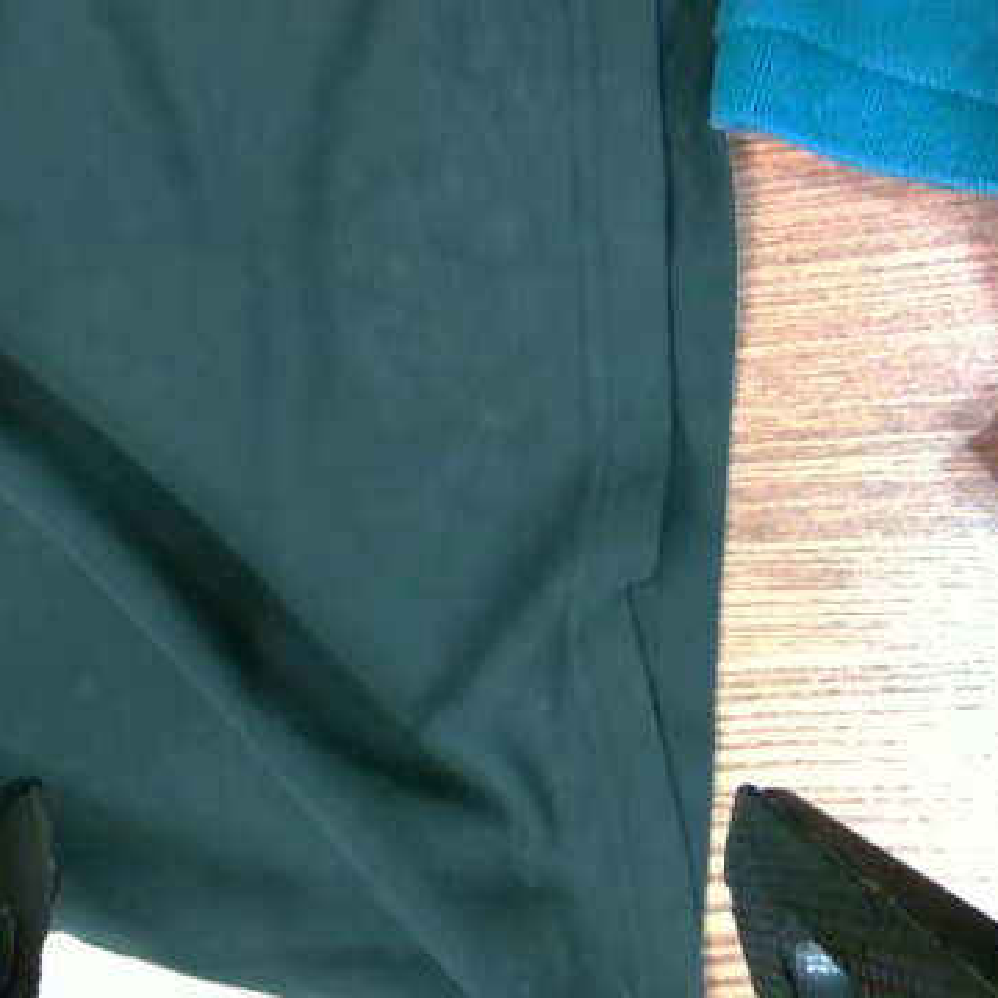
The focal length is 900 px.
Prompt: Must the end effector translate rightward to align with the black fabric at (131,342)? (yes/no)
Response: No

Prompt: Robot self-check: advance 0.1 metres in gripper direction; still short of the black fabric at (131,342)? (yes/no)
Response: Yes

